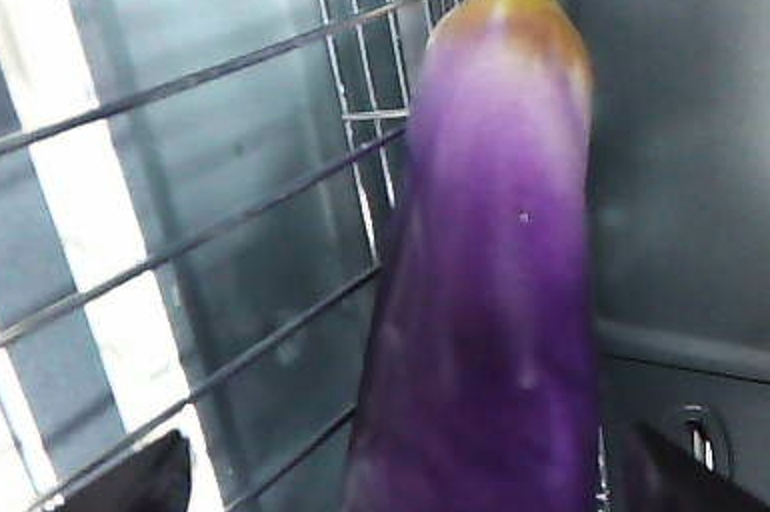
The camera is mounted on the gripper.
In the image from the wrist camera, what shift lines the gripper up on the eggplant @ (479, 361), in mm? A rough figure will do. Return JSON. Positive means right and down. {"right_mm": 10, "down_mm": -8}
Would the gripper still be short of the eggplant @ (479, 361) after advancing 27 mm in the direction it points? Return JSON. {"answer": false}
